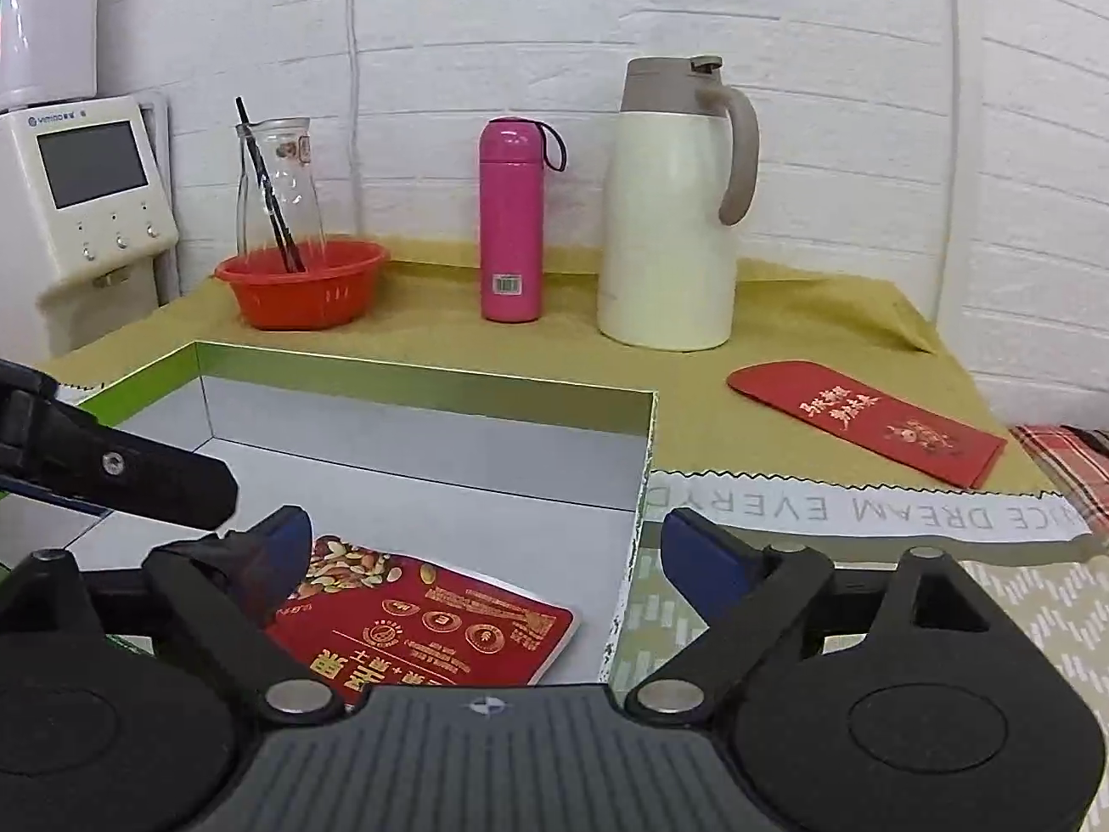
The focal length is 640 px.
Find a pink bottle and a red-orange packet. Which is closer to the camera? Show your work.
Pink bottle: at (512, 151), depth ≈ 57.0 cm
Red-orange packet: at (951, 450), depth ≈ 33.8 cm
Depths: 33.8 < 57.0
Answer: red-orange packet
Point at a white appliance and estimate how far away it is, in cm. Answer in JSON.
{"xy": [687, 139], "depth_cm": 48.7}
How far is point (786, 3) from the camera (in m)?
0.51
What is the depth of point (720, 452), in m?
0.37
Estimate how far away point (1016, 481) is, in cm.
29.8
